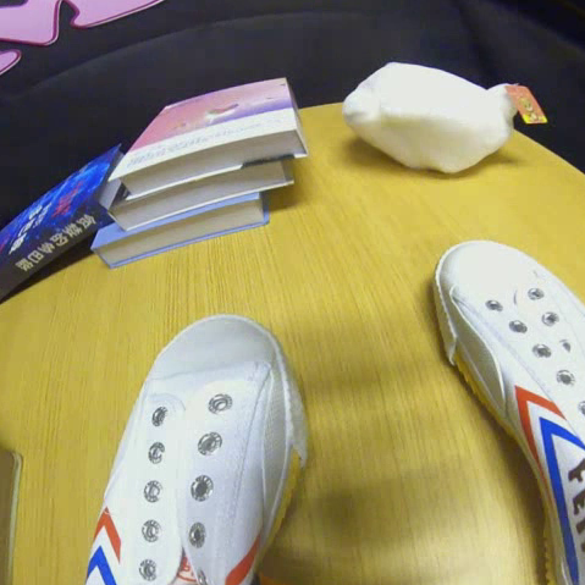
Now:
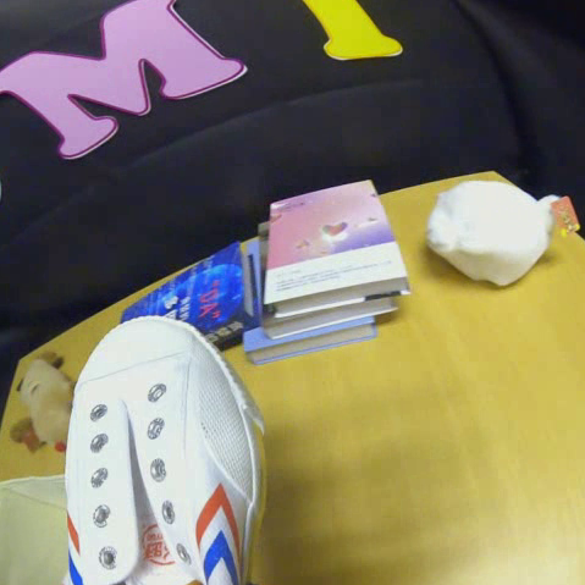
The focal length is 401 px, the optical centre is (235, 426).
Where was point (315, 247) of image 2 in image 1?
[192, 125]
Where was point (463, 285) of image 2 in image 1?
[395, 173]
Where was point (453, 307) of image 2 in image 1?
[380, 193]
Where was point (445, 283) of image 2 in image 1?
[370, 171]
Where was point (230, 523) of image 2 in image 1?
moved
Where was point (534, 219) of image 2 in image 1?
[486, 101]
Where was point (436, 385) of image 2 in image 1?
[347, 278]
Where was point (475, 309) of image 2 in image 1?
[413, 198]
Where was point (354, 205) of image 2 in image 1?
[255, 93]
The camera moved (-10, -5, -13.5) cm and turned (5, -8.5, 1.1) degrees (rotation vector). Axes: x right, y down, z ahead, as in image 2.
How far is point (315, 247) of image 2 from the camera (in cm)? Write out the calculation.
In image 1: (192, 125)
Lens distortion: too large to triangulate
Estimated depth: about 43.0 cm
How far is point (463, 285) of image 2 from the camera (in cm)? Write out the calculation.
In image 1: (395, 173)
Lens distortion: too large to triangulate
Estimated depth: about 42.1 cm
